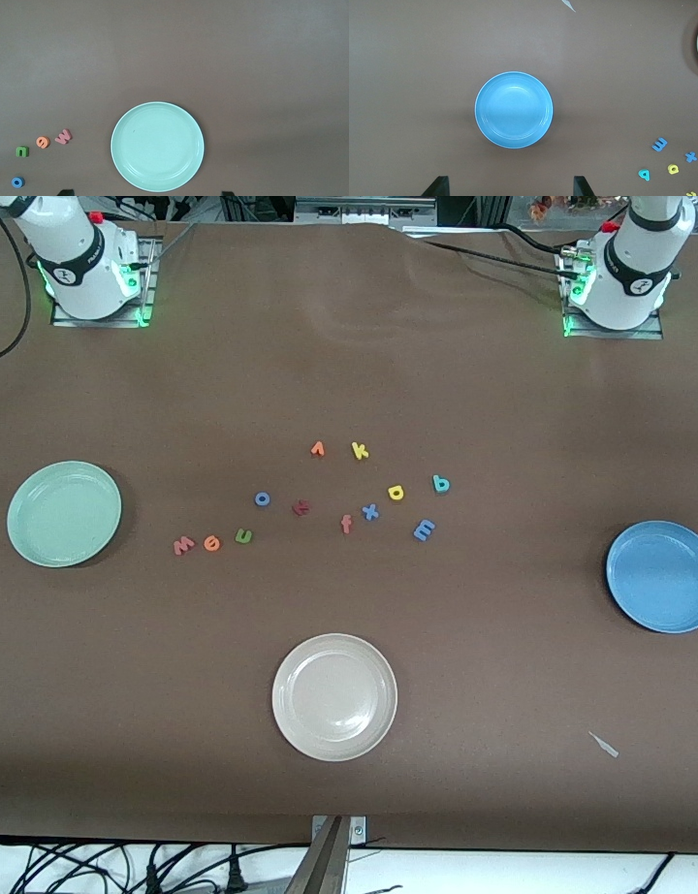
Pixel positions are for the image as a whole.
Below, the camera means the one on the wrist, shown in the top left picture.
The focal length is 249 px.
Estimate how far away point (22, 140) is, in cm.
56.1
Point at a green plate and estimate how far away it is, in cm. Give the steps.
Position in the image: (157, 146)
Edge pixels: (111, 147), (204, 147)
Apparent span = 204 − 111 = 93 px
Actual span ≈ 20.0 cm
Distance from the camera = focal length × actual span / apparent span = 249 × 20.0 / 93 = 53.5 cm
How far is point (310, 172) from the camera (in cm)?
54.5
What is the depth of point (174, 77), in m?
0.53
